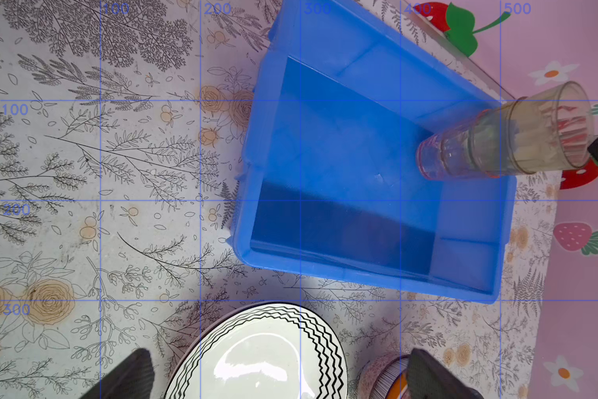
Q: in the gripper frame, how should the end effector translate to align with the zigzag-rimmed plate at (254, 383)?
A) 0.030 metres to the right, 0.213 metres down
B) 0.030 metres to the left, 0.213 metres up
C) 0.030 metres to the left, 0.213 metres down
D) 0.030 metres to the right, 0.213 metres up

C

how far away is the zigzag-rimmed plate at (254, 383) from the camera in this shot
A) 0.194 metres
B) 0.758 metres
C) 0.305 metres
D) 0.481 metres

C

